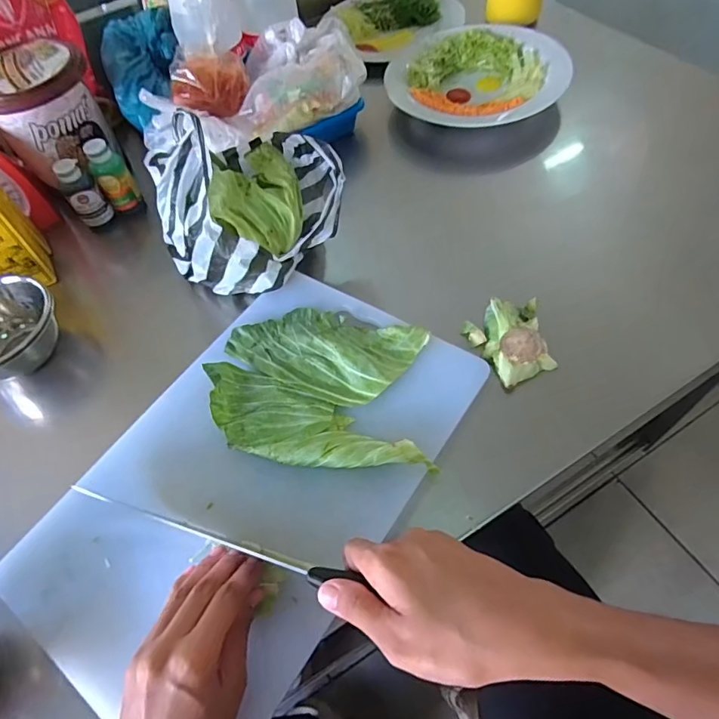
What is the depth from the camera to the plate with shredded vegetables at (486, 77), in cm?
62.2
